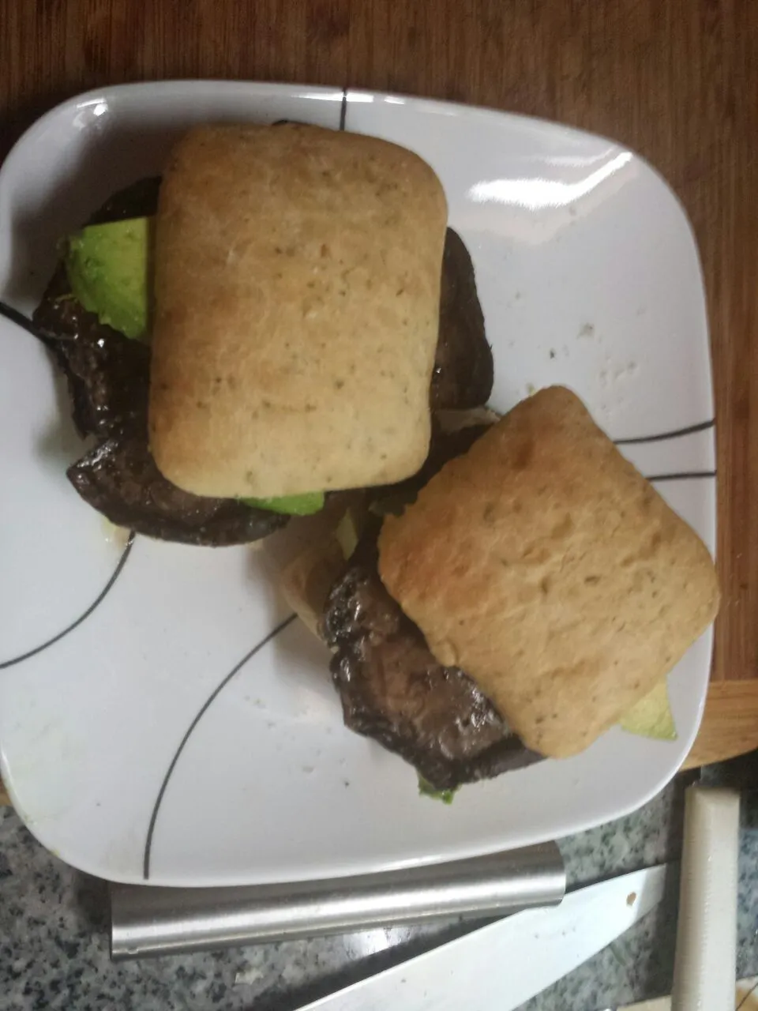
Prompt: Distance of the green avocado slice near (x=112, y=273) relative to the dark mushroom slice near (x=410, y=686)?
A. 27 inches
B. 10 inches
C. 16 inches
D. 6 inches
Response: D.

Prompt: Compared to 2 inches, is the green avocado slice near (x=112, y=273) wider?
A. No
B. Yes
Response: A.

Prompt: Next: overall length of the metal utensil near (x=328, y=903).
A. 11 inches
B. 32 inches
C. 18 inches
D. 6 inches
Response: D.

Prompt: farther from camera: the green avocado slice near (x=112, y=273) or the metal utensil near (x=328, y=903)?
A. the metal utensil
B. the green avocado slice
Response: A.

